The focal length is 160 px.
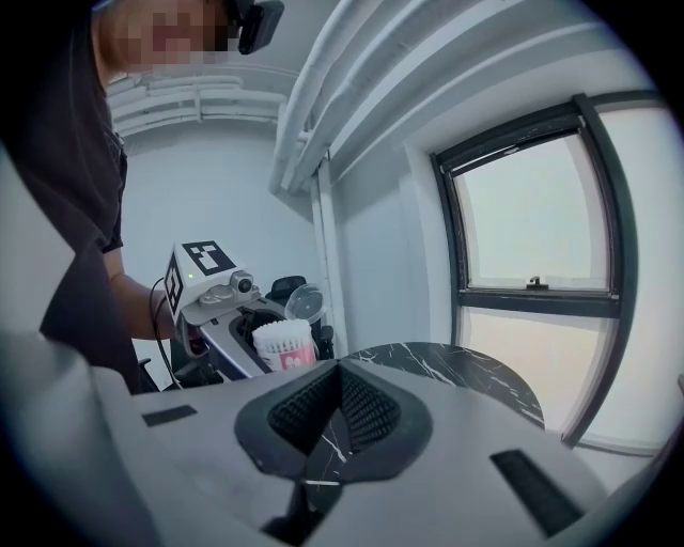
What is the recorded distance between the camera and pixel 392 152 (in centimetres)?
74.2

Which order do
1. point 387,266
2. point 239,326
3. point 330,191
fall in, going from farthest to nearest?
point 330,191
point 387,266
point 239,326

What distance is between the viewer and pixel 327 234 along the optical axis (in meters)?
1.143

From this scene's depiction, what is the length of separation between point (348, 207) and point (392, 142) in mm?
582

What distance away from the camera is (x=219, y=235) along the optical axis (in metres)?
1.170

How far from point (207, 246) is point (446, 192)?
1.090 metres

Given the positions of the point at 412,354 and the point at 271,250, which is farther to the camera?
the point at 271,250

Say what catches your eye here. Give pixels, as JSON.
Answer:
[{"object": "window", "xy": [533, 234]}]

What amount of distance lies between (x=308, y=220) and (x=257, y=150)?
0.927 metres

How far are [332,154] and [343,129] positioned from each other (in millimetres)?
206

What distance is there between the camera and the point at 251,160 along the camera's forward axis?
1.254 m

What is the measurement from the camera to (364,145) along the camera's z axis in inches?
36.55

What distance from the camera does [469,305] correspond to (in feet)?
2.552

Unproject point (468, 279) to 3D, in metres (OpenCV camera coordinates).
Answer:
(0.736, 0.003, 0.806)

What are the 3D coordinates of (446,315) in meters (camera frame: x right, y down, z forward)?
(0.588, 0.209, 0.816)

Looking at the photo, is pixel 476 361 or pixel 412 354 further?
pixel 412 354

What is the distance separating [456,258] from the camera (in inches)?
31.71

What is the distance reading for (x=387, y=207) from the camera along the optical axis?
889 millimetres
